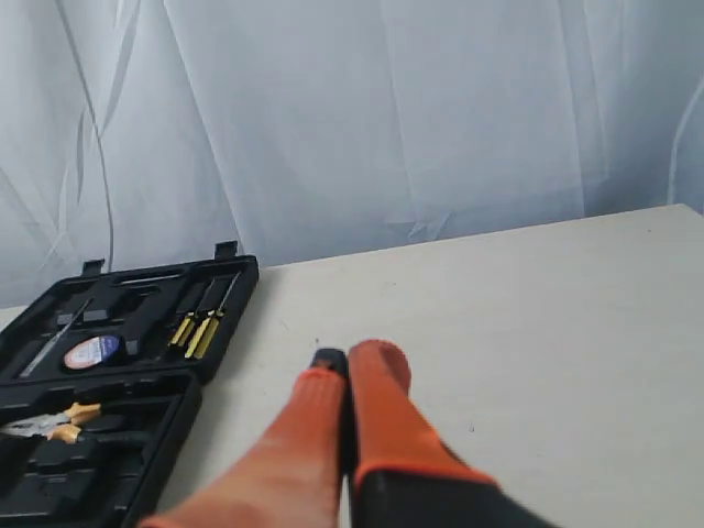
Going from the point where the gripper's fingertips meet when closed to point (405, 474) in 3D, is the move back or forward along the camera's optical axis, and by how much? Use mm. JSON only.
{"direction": "back", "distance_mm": 49}

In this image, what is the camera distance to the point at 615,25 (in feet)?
2.100

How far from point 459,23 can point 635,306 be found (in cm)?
37.0

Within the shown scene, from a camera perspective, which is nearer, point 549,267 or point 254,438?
point 254,438

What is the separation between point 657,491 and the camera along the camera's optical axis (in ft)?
1.077

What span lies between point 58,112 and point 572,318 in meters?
0.664

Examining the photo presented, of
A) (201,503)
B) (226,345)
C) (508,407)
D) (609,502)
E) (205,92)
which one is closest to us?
(201,503)

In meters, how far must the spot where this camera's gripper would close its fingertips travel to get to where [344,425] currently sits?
0.022

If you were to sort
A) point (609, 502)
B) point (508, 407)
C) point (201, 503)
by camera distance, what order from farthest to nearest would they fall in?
point (508, 407)
point (609, 502)
point (201, 503)

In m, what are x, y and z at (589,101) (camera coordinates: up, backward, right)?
(0.174, -0.678, 0.296)

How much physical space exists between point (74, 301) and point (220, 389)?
0.958 feet

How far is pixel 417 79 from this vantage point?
0.668m

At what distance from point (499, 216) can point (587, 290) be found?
0.757 feet

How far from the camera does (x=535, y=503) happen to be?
33.6cm

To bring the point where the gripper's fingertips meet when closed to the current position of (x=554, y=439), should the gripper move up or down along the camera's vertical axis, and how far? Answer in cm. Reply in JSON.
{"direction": "down", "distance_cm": 10.4}

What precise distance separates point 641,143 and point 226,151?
0.537 meters

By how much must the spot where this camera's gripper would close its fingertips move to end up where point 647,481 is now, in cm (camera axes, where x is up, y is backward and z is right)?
(-11.5, -21.5, 18.3)

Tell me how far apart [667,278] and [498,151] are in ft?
0.860

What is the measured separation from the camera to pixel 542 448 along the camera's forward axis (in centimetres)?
37.2

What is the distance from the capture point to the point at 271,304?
2.023 ft

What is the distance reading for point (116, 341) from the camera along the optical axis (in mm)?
555

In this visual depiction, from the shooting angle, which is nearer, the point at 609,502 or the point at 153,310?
the point at 609,502

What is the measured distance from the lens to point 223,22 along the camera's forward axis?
0.645 metres

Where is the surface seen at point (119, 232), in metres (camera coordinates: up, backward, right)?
(0.013, -0.785, -0.333)

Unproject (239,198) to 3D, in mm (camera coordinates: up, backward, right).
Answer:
(59, -744, -153)

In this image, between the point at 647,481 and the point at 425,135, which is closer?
the point at 647,481

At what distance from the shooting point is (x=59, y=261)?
0.817 metres
